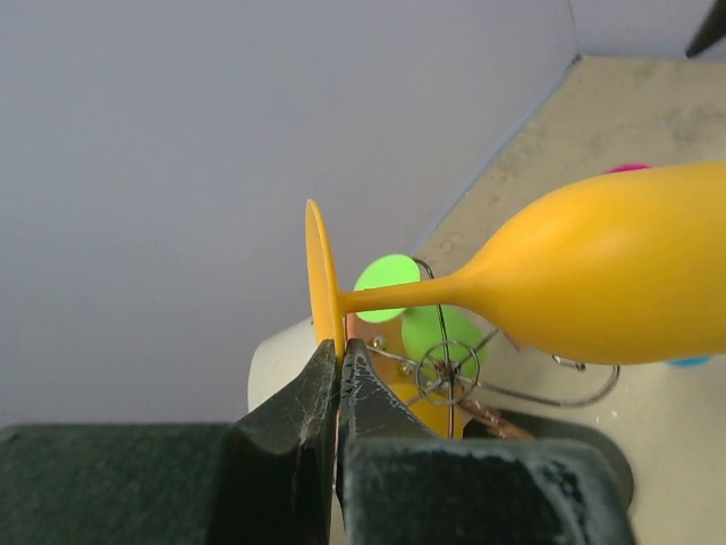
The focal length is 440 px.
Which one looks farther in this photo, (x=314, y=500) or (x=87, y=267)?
(x=87, y=267)

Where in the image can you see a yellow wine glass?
[607,277]

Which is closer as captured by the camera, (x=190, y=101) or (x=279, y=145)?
(x=190, y=101)

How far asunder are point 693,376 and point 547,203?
528mm

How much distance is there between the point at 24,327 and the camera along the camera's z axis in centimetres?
58.9

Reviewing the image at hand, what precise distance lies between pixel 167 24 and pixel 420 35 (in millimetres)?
411

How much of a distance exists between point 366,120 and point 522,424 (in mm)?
541

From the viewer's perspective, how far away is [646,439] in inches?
20.93

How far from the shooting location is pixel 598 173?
775 mm

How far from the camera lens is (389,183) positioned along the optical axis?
32.89 inches

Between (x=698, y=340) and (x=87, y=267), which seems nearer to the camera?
(x=698, y=340)

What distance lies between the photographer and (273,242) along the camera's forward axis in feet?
2.458

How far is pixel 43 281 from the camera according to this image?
0.583 metres

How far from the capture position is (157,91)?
57.7 cm

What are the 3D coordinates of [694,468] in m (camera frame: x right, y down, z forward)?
(0.369, 0.217, 0.494)

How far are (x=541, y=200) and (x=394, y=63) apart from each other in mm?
671

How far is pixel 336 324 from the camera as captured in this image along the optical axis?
0.133 m

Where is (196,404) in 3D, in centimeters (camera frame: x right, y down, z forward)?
(-30.6, 22.8, 78.1)
